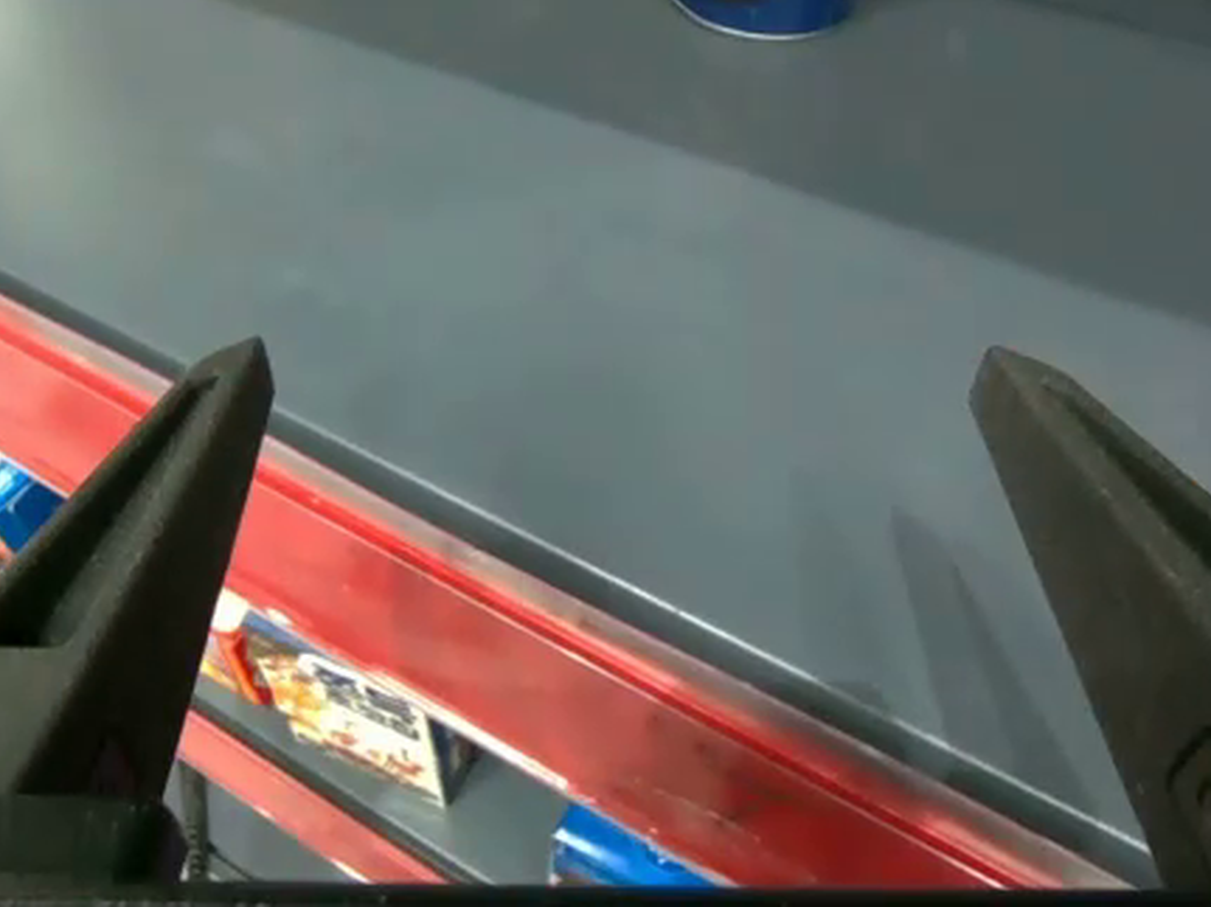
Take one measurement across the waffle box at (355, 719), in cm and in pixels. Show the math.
Physical size: about 13.5 cm
Edges: (249, 658), (458, 778)
Apparent size = sqrt((458 - 249)^2 + (778 - 658)^2) = 241 px
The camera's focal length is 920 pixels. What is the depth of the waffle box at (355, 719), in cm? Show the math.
Depth = focal length * physical size / apparent size = 920 * 13.5 / 241 = 51.5 cm
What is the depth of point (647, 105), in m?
0.298
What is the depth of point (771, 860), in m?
0.188
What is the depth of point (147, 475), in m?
0.098
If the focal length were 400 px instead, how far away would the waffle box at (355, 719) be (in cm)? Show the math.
Depth = focal length * physical size / apparent size = 400 * 13.5 / 241 = 22.4 cm
